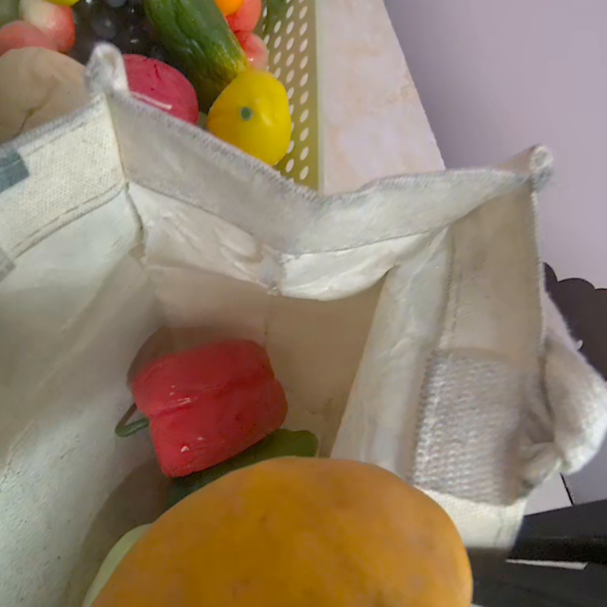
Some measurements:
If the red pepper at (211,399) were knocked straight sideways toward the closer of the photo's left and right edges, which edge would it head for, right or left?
Left
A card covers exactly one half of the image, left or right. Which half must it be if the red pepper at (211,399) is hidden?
Left
